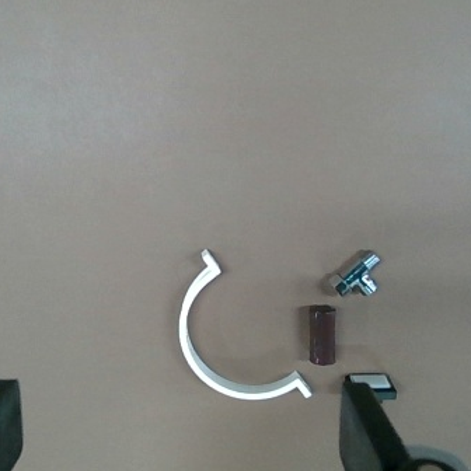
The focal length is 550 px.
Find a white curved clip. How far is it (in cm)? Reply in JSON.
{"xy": [248, 391], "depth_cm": 61.3}
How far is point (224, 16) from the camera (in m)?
0.586
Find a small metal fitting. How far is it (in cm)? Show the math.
Location: (355, 279)
Edge pixels: (349, 264), (372, 294)
Apparent span = √((372 - 349)² + (294 - 264)²) = 38 px
Physical span ≈ 4.3 cm
Distance from the camera = focal length · physical span / apparent span = 550 · 4.3 / 38 = 62.2 cm
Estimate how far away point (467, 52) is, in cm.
58.6
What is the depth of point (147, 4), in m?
0.586
